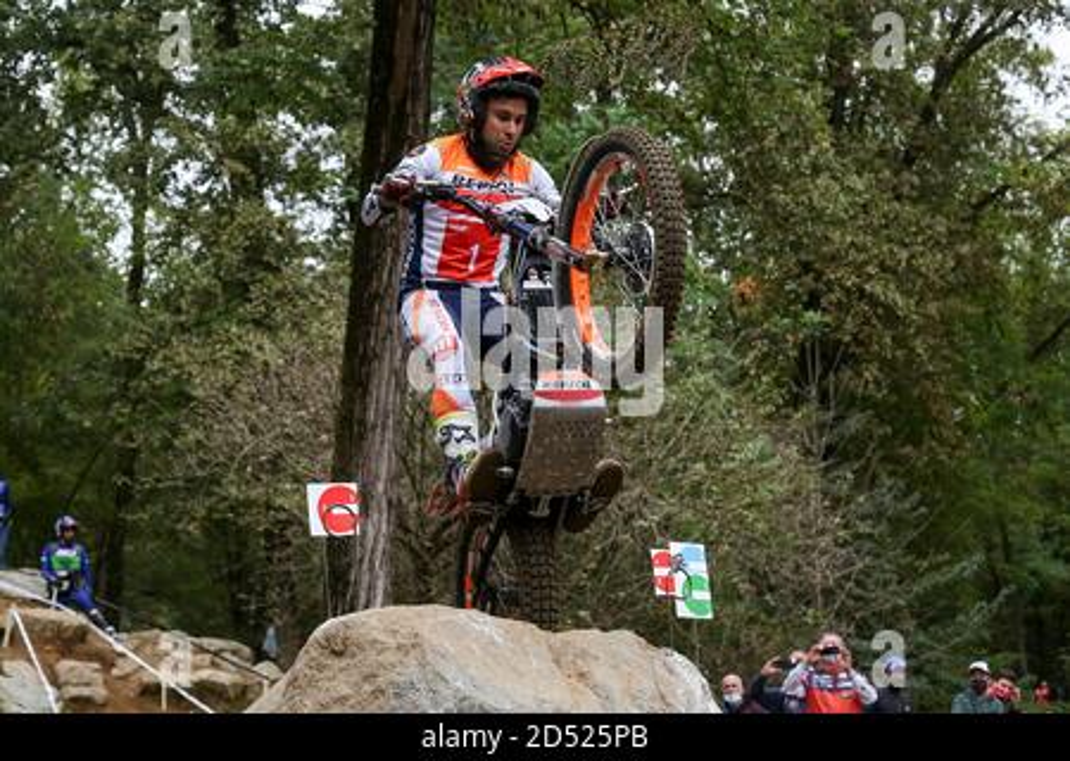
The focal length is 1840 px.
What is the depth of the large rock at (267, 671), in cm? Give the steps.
Edges: (258, 662), (279, 679)
Real span: about 28.8 cm
Span in pixels = sqrt((279 - 258)^2 + (679 - 662)^2) = 27 px
Depth = focal length * real span / span in pixels = 1840 * 28.8 / 27 = 1962.7 cm
